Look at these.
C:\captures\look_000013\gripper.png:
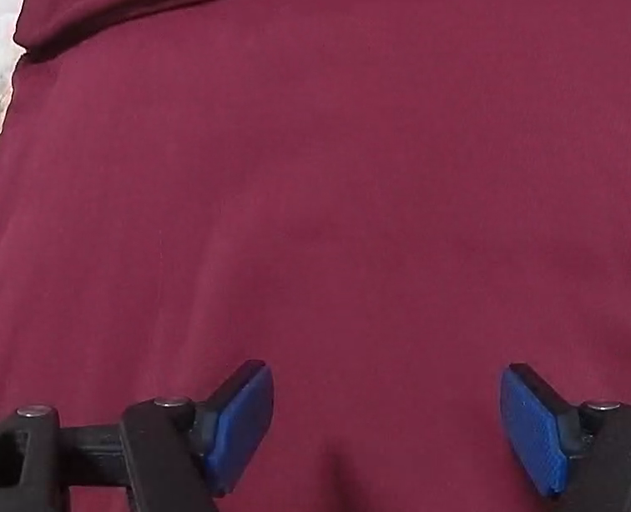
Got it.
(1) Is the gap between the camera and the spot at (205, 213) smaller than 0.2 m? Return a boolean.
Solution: False
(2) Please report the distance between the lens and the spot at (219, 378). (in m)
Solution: 0.254 m.
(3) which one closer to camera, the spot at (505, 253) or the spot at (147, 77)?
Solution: The spot at (505, 253).
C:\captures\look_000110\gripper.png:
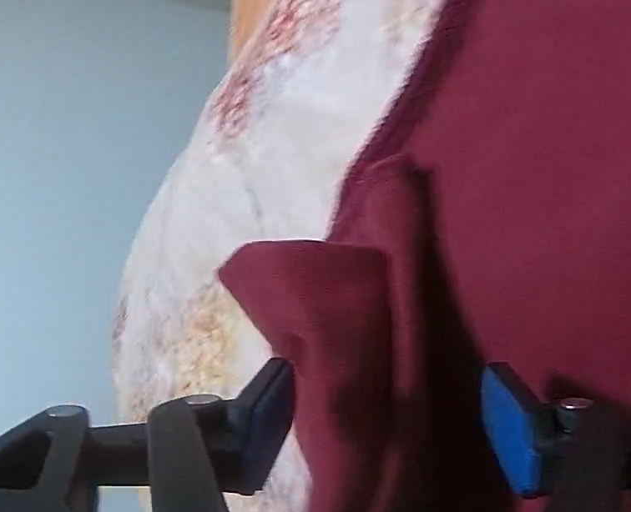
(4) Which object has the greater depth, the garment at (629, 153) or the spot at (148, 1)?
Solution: The spot at (148, 1).
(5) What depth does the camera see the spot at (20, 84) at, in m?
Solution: 1.906 m.
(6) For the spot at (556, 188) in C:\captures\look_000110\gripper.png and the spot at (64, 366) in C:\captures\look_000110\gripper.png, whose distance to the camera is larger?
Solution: The spot at (64, 366) in C:\captures\look_000110\gripper.png.
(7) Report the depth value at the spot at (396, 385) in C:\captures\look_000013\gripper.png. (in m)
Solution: 0.223 m.
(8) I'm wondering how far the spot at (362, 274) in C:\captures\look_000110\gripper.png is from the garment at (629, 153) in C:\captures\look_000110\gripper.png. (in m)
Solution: 0.087 m.
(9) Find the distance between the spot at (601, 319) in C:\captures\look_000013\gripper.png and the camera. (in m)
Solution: 0.194 m.
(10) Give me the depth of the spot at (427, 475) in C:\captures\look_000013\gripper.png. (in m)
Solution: 0.208 m.
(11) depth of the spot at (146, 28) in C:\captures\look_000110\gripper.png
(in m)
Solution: 2.241 m.
